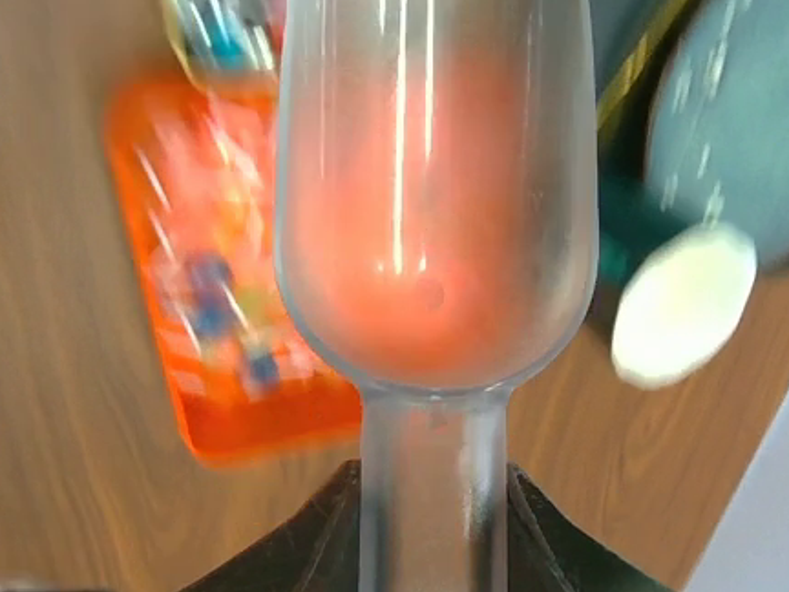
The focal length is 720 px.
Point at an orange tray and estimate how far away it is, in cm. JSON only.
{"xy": [192, 198], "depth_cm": 34.0}
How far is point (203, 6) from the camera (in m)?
0.29
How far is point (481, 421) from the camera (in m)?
0.12
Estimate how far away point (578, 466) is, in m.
0.58
